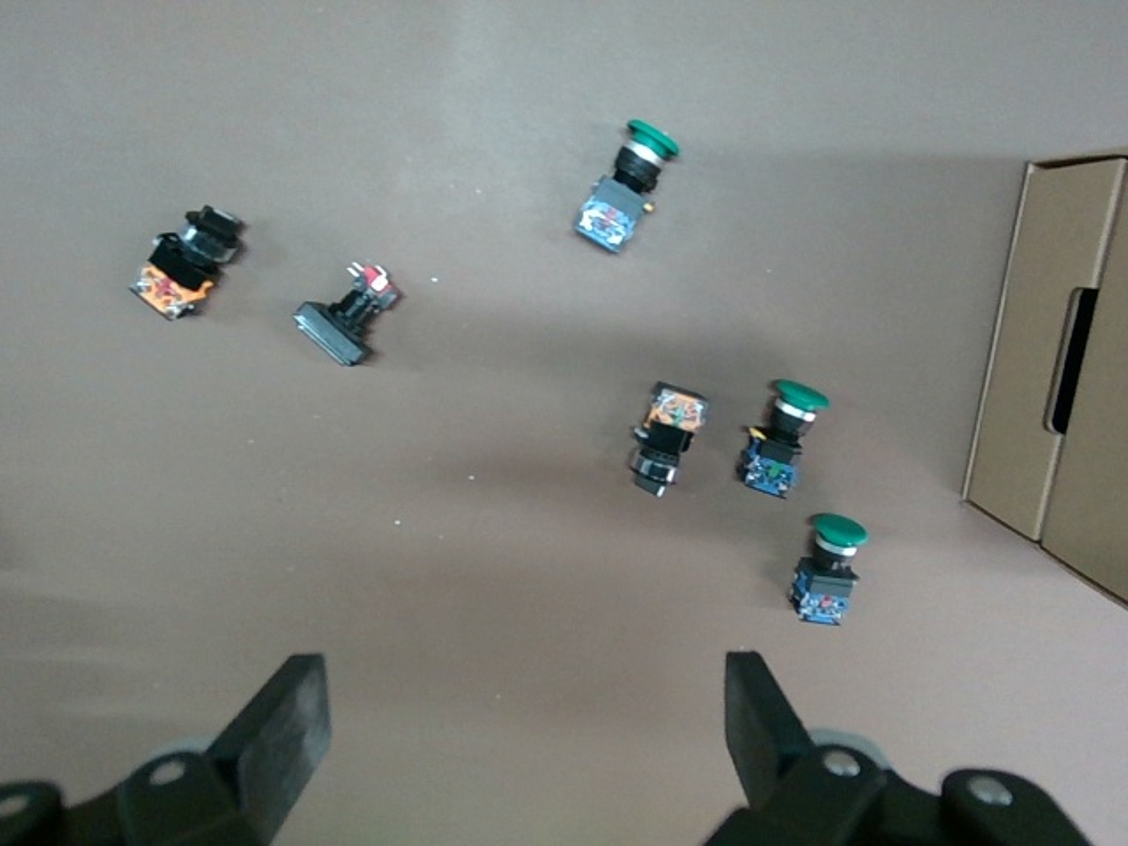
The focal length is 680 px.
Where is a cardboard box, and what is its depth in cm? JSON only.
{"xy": [1047, 467], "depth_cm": 42.5}
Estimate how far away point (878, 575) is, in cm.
53.2
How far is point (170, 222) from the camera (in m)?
0.46
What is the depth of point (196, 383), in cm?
48.7
